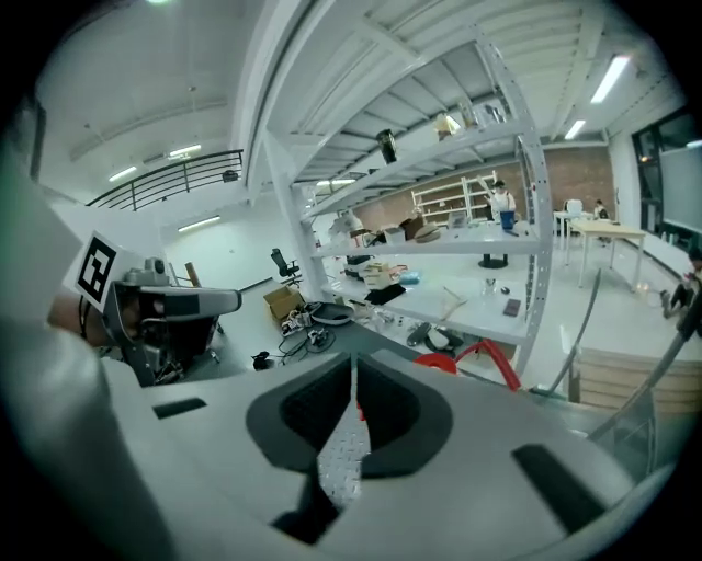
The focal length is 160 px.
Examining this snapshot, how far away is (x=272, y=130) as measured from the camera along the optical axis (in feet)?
4.894

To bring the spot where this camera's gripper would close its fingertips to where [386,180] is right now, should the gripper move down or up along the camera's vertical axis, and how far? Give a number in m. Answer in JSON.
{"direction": "up", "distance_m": 0.716}

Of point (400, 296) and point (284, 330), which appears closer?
point (400, 296)

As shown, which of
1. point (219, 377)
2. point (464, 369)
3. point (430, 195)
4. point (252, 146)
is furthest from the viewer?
point (430, 195)

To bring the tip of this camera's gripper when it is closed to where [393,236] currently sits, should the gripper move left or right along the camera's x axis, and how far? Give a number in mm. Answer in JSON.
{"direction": "right", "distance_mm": 234}

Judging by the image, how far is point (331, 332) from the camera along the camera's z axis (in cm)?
154.4

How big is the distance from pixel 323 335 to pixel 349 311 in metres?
0.402

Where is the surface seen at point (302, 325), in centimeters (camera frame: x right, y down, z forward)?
(-56.7, 55.6, 172.2)

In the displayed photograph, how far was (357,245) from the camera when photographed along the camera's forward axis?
4.168ft

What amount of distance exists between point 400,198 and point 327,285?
5660mm

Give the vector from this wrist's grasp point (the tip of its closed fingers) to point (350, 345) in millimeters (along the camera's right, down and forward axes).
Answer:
(-23, 532, 1200)

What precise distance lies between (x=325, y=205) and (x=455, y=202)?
17.267 ft

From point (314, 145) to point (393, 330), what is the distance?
300.7 centimetres

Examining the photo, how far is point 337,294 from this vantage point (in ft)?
5.649

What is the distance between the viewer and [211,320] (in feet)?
0.497

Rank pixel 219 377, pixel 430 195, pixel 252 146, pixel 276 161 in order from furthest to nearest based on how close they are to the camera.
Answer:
pixel 430 195 > pixel 252 146 > pixel 276 161 > pixel 219 377

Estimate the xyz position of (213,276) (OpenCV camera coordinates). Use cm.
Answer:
(-420.9, 4.6, 408.5)

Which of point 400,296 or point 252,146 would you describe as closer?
point 400,296

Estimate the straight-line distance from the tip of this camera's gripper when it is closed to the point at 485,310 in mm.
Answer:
1010

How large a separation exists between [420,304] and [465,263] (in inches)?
102.10

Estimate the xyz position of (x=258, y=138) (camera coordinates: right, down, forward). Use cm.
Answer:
(-134.3, -191.9, 173.5)

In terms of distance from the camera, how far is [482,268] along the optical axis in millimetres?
2513

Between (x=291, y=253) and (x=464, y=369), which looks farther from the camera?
(x=291, y=253)

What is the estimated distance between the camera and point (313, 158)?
120.0cm

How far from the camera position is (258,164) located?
2.289 meters

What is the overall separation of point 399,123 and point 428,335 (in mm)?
1669

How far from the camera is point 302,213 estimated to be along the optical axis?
1822mm
